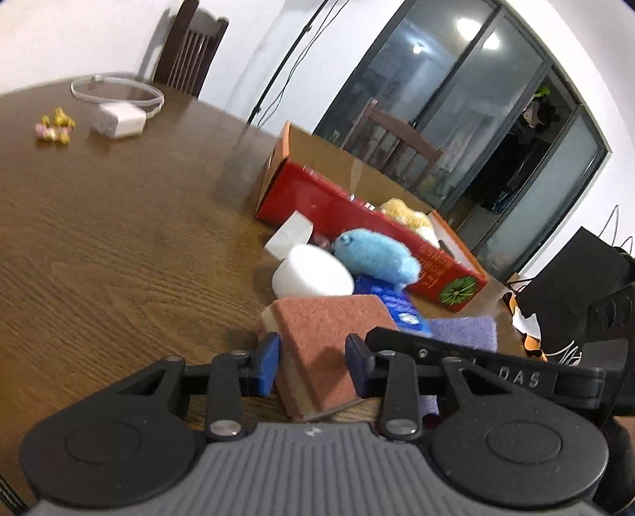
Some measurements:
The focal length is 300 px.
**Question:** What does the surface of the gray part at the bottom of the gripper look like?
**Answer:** It is covered in narrow parallel ridges.

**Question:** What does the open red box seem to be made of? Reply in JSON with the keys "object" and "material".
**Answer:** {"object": "open red box", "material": "cardboard"}

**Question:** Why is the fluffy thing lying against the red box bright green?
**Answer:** It isn't green; the fluffy thing against the red box is light blue.

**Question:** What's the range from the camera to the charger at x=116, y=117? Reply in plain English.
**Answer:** The charger at x=116, y=117 sits about 252 millimeters away.

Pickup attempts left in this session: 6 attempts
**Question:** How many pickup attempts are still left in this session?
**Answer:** 6 attempts

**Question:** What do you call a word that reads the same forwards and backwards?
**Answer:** A word that reads the same in both directions is called a palindrome.

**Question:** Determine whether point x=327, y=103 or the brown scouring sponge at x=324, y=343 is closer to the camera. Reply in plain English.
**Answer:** Closer: the brown scouring sponge at x=324, y=343

